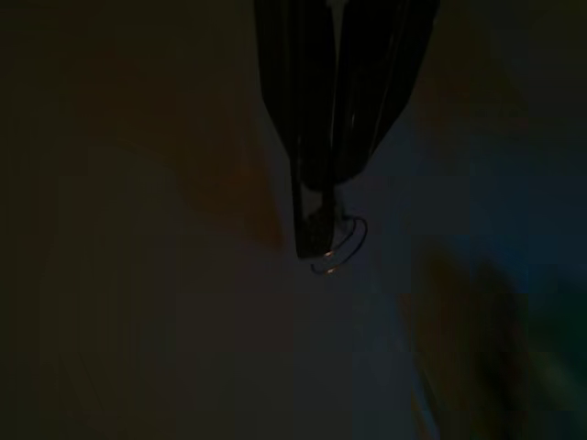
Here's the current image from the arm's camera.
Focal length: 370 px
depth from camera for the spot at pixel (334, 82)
6.8 cm.
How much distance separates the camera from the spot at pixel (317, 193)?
9.2 cm.
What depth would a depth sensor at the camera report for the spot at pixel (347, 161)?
8.4 cm.
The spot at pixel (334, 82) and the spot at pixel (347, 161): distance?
2.0 cm.
